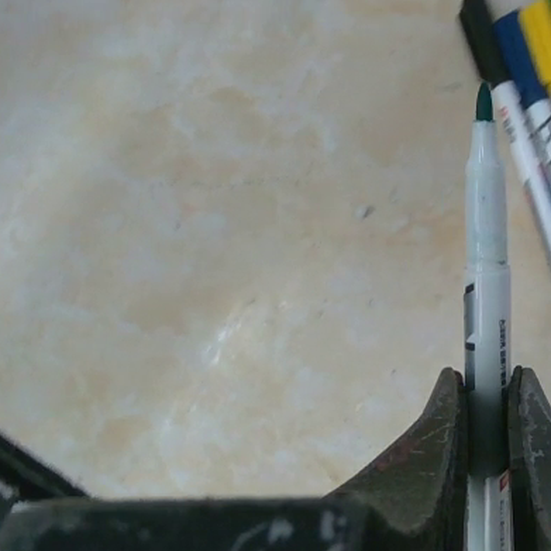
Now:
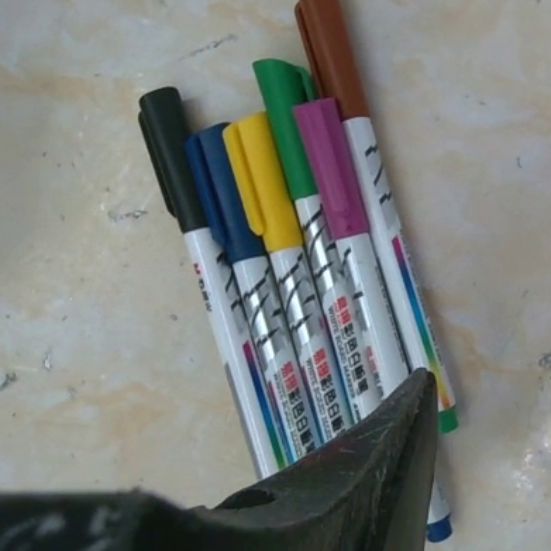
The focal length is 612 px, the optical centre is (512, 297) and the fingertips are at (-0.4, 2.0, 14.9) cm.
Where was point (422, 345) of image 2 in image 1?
out of view
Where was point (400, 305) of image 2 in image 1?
out of view
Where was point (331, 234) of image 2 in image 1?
out of view
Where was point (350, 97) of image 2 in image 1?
out of view
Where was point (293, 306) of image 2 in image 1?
out of view
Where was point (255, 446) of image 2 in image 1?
[550, 243]
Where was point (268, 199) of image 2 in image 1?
out of view
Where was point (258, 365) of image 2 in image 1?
[550, 180]
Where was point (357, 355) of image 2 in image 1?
out of view
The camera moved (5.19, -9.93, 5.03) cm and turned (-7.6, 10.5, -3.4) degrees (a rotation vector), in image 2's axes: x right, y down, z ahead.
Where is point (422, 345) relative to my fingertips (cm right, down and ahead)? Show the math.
In image 1: out of view, so can't triangulate
Estimated depth ≈ 18.6 cm
Right of the camera = (x - centre x) * depth / focal length = (422 - 512) * 18.6 / 612 = -2.7 cm
Down from the camera = (y - centre y) * depth / focal length = (345 - 297) * 18.6 / 612 = 1.5 cm
From the fingertips = (right, down, depth) - fingertips = (-2.7, 1.5, 18.6) - (-0.4, 2.0, 14.9) = (-2.3, -0.5, 3.7) cm
Would the fingertips close on that exact spot? no
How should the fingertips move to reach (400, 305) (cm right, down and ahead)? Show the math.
In image 1: out of view, so can't triangulate
Estimated depth ≈ 18.4 cm
Right of the camera = (x - centre x) * depth / focal length = (400 - 512) * 18.4 / 612 = -3.4 cm
Down from the camera = (y - centre y) * depth / focal length = (305 - 297) * 18.4 / 612 = 0.2 cm
From the fingertips = (right, down, depth) - fingertips = (-3.4, 0.2, 18.4) - (-0.4, 2.0, 14.9) = (-3.0, -1.8, 3.5) cm
Would the fingertips close on that exact spot? no
